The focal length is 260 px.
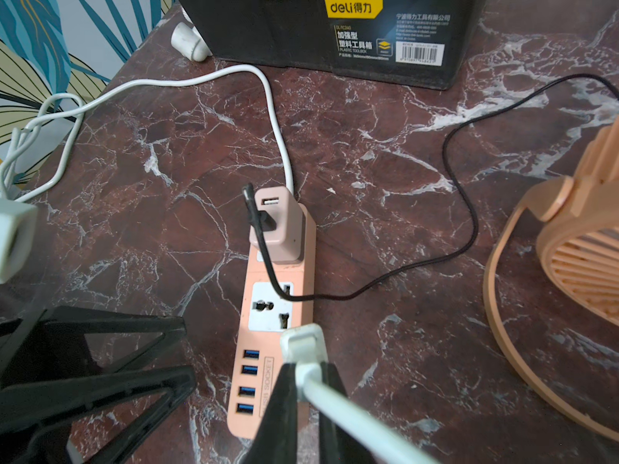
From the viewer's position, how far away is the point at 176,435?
0.696ft

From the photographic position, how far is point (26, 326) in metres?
0.15

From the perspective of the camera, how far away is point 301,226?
0.20m

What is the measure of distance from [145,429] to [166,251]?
176mm

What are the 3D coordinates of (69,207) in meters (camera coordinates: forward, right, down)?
(0.357, -0.333, -0.032)

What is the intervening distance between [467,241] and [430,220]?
0.102 feet

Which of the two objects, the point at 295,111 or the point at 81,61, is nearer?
the point at 295,111

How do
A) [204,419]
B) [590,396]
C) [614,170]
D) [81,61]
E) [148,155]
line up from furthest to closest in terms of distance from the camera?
1. [81,61]
2. [148,155]
3. [204,419]
4. [590,396]
5. [614,170]

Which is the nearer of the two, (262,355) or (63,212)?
(262,355)

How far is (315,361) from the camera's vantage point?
100mm

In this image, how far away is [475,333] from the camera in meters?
0.18

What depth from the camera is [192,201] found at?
0.981 ft

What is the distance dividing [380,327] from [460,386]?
0.06 meters

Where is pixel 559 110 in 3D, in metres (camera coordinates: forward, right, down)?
(0.223, 0.214, -0.097)

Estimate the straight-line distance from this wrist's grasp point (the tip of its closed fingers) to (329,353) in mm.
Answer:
115

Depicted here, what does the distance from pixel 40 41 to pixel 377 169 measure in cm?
56.9

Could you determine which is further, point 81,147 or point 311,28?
point 81,147

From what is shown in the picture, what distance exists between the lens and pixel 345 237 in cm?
23.4

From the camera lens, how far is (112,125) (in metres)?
0.40

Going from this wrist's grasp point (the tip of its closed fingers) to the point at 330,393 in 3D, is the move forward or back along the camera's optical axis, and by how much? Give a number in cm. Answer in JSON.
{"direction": "back", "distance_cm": 2.2}

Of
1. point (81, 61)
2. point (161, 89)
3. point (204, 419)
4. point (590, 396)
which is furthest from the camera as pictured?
point (81, 61)

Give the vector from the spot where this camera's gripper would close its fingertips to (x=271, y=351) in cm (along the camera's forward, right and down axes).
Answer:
(9.0, -2.7, 2.9)

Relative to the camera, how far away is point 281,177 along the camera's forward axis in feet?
0.91

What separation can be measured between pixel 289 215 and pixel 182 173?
21.4cm

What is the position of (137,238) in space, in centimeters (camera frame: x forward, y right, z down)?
(30.2, -20.0, 0.7)

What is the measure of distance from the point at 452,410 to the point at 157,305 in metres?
0.27

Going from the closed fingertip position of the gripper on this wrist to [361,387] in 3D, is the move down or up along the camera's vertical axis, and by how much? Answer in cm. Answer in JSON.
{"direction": "down", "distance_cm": 5.5}
